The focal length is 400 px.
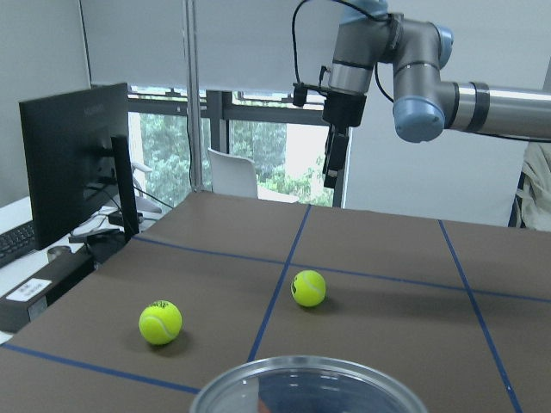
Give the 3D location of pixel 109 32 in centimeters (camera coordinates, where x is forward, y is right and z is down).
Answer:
(205.5, -85.4, -90.7)

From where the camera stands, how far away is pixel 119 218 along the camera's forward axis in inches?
44.87

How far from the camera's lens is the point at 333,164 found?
751mm

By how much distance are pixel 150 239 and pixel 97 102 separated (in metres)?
0.38

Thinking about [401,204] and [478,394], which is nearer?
[478,394]

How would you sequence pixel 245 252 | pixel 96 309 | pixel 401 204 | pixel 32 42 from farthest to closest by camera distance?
pixel 32 42 → pixel 401 204 → pixel 245 252 → pixel 96 309

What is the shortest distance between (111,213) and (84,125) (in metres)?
0.30

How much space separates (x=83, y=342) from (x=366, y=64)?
2.322 feet

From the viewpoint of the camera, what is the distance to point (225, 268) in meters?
0.99

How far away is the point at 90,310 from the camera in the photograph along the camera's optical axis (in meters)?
0.80

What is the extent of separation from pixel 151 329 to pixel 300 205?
78.4 centimetres

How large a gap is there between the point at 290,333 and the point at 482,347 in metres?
0.35

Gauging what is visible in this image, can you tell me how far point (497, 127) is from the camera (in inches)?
27.42

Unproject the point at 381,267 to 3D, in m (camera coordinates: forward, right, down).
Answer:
(1.010, 0.268, 0.149)

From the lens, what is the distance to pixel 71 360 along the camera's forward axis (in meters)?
0.67

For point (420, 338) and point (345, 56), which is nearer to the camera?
point (345, 56)

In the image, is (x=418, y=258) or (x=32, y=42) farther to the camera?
(x=32, y=42)

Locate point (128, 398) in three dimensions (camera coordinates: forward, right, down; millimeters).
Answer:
(618, -227, 296)

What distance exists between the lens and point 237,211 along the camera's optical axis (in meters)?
1.30

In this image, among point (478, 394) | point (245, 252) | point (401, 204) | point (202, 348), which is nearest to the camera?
point (478, 394)

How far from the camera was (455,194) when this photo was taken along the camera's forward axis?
71.81 inches

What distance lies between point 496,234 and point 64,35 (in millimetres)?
2233

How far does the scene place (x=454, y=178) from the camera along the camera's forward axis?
180.0 centimetres
